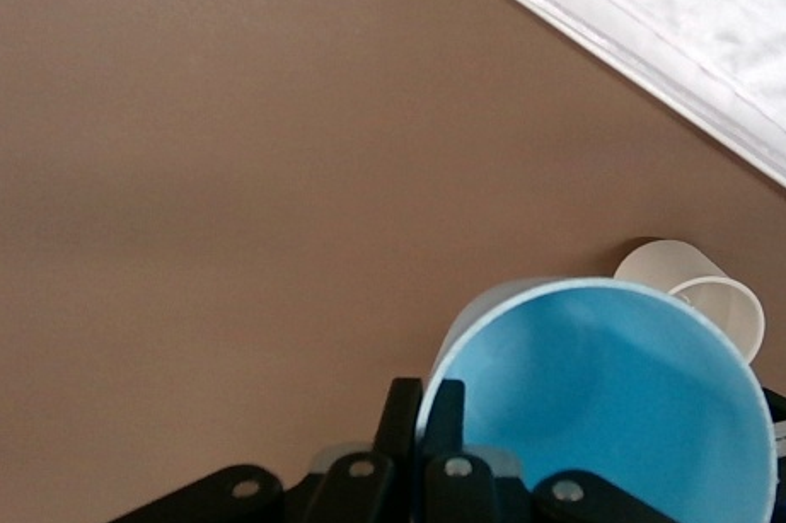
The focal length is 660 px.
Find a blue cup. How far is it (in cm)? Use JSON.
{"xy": [601, 375], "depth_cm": 21.0}
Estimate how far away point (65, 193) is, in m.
0.537
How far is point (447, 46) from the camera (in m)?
0.519
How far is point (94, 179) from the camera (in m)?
0.535
